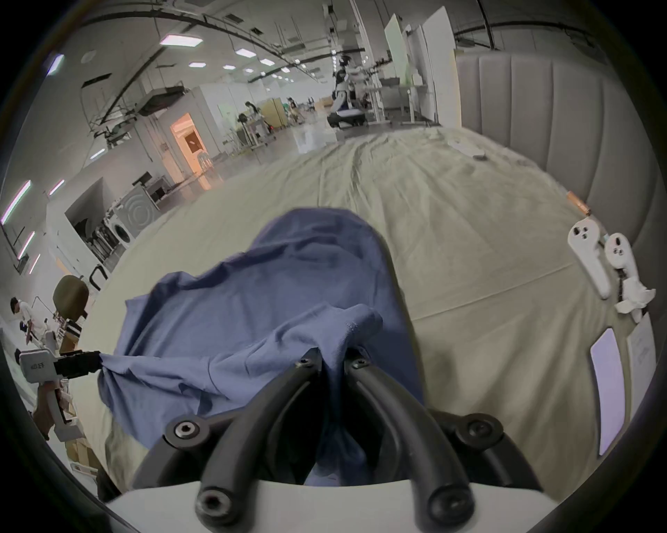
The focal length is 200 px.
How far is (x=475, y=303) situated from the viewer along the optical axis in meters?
0.170

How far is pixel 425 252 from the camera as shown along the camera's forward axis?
231 millimetres

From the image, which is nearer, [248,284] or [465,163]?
[248,284]

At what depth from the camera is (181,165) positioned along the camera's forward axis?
508.3cm

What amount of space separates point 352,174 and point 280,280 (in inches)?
12.84

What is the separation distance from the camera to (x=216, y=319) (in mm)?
224

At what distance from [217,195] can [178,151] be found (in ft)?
24.508

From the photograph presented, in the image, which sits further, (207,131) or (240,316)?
(207,131)

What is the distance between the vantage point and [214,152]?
17.092 feet

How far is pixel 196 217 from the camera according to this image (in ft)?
1.861

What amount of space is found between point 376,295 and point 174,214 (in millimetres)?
1041

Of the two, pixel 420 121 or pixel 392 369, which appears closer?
pixel 392 369

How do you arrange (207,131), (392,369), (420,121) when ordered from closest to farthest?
(392,369), (420,121), (207,131)

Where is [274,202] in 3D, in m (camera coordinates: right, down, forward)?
(-0.139, -0.151, 0.436)

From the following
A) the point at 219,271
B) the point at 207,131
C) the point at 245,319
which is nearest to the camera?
the point at 245,319

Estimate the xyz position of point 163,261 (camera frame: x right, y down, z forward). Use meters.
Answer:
(-0.490, -0.014, 0.427)

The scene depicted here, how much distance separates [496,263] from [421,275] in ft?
0.344

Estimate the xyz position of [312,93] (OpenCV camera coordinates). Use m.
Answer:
(-0.686, -5.557, 4.693)

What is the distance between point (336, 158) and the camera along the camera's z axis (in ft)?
1.801

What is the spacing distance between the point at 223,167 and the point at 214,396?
549.3 cm

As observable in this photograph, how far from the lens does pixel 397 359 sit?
14.7cm

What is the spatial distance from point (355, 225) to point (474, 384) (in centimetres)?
23.3

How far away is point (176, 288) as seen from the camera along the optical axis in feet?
0.959
